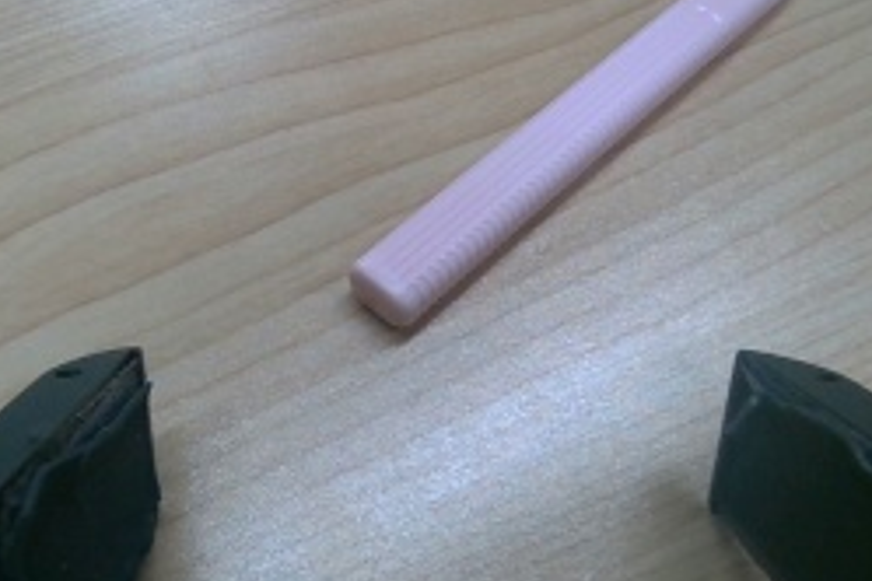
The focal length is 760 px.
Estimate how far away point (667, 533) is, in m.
0.105
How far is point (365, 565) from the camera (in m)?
0.102
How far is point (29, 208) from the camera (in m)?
0.124
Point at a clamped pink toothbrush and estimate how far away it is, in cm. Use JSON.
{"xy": [457, 229], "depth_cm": 11.6}
